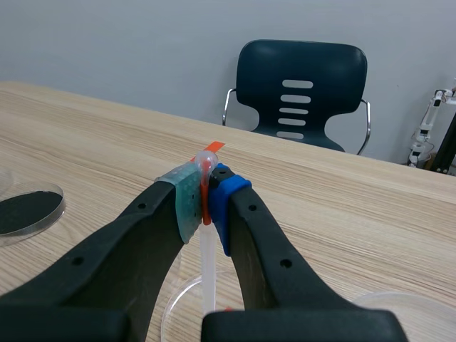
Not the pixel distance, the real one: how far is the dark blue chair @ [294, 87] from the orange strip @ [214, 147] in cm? 62.6 centimeters
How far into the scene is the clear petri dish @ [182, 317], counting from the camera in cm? 20.6 centimeters
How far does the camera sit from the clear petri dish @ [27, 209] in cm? 29.5 centimeters
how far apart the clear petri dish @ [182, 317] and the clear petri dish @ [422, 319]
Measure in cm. 18.2 centimeters
